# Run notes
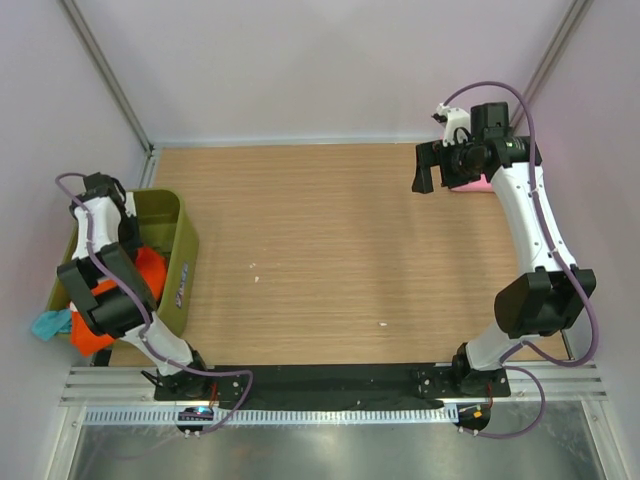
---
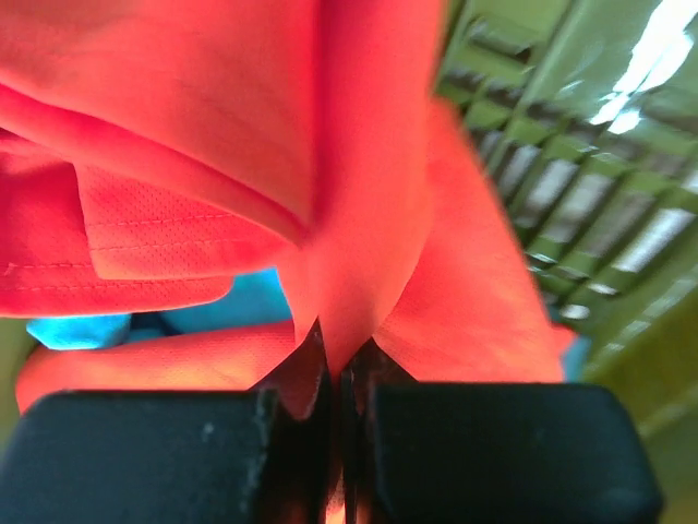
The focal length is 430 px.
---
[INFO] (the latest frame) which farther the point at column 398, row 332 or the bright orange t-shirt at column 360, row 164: the point at column 398, row 332
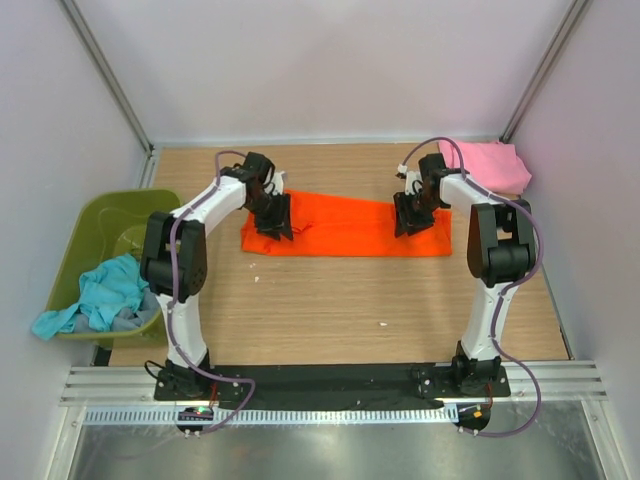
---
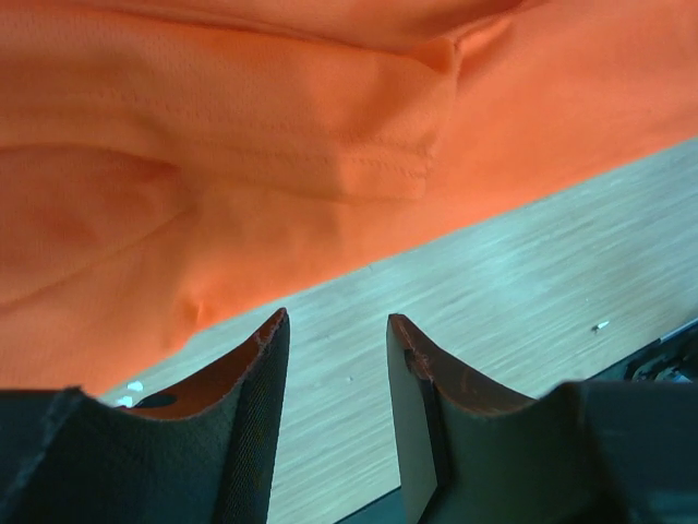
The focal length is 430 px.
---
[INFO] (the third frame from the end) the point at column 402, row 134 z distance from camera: 12.3cm
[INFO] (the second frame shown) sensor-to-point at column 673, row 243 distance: 17.3cm
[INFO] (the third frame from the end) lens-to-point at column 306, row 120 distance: 11.8cm
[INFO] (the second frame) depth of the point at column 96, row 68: 9.1cm
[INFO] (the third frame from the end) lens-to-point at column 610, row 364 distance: 19.6cm
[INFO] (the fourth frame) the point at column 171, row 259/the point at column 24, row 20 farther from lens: the point at column 171, row 259
